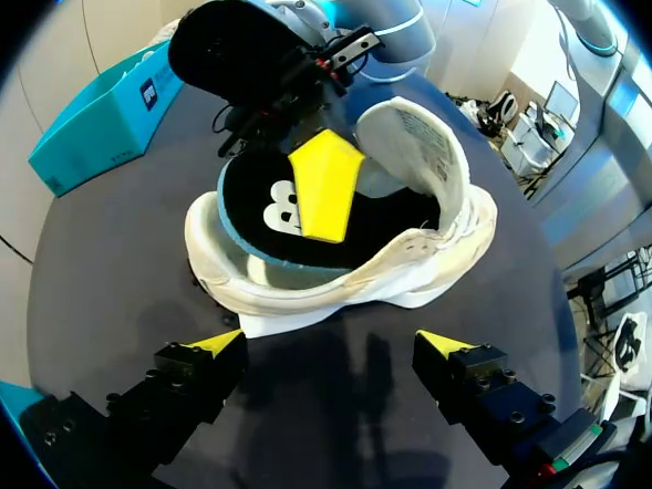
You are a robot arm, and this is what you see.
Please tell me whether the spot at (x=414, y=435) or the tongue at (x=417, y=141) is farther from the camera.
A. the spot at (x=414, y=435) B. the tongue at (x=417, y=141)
A
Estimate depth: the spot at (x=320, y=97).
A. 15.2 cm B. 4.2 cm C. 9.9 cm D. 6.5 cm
C
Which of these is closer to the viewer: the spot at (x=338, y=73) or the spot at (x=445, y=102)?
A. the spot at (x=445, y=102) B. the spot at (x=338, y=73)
B
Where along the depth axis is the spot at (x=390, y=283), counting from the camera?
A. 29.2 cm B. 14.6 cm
B
